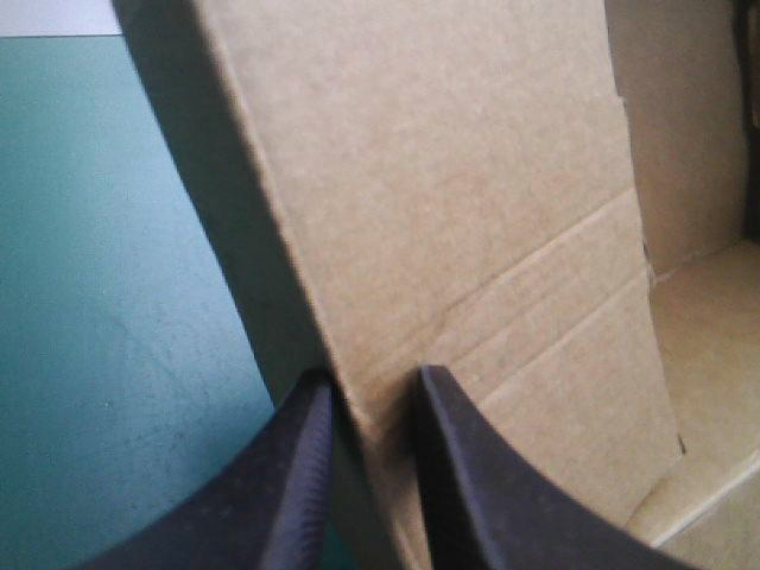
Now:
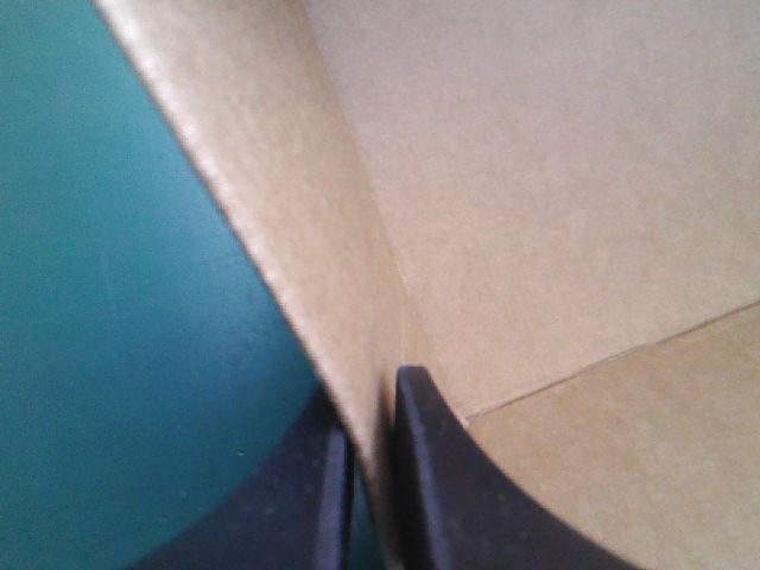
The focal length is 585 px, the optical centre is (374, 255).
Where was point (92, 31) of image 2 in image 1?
[22, 247]
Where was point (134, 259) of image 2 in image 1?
[44, 440]
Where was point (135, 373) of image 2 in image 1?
[37, 550]
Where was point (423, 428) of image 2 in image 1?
on the gripper
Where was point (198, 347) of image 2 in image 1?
[101, 520]
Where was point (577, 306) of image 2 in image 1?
hidden
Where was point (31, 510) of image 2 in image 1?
out of view
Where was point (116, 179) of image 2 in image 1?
[33, 369]
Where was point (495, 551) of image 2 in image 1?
on the gripper
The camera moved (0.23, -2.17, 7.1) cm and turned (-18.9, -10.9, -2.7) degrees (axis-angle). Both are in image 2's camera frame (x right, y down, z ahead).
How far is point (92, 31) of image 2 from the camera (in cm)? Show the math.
Match in image 1: (22, 247)
Lens distortion: small
Without the rotation = (22, 247) rotated by (18.9, 10.9, 2.7) degrees = (149, 41)
Parallax in x = 149 - 92 = 57 px
Pixels from centre = 149 - 374 = -225 px
Depth = (focal length * move right - pixels from centre * move ahead) / parallax = (585 * 0.23 - (-225) * 7.1) / 57 = (134.55 - (-1597.5)) / 57 = 1732.05 / 57 = 30.4 cm
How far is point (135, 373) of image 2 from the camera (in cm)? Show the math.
Match in image 1: (37, 550)
Lens distortion: small
Without the rotation = (37, 550) rotated by (18.9, 10.9, 2.7) degrees = (188, 311)
Parallax in y = 311 - 373 = -62 px
Pixels from centre = 311 - 255 = 56 px
Depth = (focal length * move down - pixels from centre * move ahead) / parallax = (585 * (-2.17) - 56 * 7.1) / (-62) = (-1269.45 - 397.6) / (-62) = -1667.05 / (-62) = 26.9 cm
